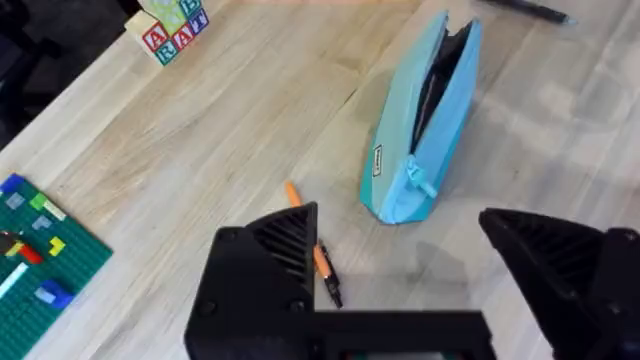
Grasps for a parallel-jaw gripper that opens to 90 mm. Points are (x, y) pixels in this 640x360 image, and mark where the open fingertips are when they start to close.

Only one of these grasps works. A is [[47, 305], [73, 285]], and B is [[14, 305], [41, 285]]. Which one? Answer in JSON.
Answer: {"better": "A", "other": "misses"}

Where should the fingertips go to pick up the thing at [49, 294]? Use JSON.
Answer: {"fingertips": [[42, 306], [74, 278]]}

